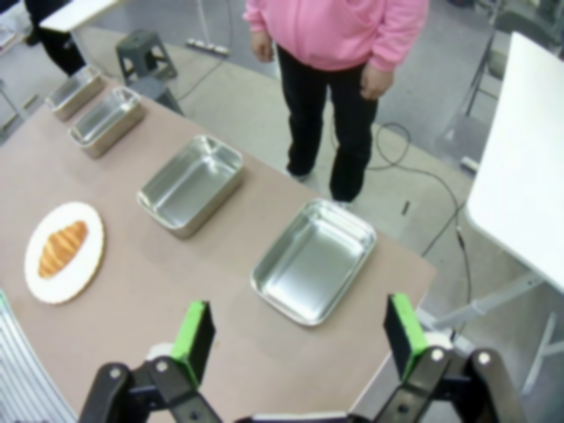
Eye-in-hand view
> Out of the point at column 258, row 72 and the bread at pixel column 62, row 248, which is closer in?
The bread at pixel column 62, row 248.
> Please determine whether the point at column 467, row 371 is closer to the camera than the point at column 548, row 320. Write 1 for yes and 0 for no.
1
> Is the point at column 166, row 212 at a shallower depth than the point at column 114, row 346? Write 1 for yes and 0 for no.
0
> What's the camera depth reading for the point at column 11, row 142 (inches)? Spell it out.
Twenty-nine inches.
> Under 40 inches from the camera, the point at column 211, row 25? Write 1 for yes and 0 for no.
0
